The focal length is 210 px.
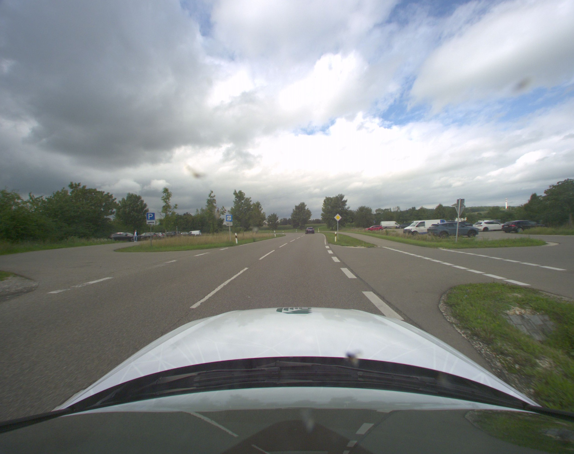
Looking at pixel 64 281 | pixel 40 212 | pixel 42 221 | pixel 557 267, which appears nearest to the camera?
pixel 64 281

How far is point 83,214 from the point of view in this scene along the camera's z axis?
33.1m

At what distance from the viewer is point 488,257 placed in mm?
9262

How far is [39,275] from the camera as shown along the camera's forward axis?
23.1 ft

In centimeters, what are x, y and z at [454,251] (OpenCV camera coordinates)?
(896, 138, 1175)

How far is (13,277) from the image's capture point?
6.97 metres

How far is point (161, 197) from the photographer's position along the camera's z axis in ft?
71.0

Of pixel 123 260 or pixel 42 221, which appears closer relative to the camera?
pixel 123 260

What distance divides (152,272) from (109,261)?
5.02 metres

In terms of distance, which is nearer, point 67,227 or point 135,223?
point 67,227

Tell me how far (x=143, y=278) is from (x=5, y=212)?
2702cm

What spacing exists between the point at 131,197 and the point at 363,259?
58.5 m

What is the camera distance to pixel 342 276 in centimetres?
656

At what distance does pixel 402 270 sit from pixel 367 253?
4509mm

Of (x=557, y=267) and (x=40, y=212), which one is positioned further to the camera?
(x=40, y=212)

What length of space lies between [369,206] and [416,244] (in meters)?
62.4

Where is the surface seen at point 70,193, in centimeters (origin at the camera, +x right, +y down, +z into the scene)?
(-3784, -541, 3680)

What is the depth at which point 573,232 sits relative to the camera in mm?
19609

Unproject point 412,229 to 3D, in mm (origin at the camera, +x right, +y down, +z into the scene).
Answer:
(14802, 411, 26214)

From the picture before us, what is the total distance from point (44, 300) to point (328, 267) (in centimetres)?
733

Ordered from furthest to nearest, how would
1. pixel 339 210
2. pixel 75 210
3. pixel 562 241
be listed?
pixel 339 210
pixel 75 210
pixel 562 241

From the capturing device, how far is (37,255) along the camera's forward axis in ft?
47.7

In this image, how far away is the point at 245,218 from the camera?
3320 centimetres
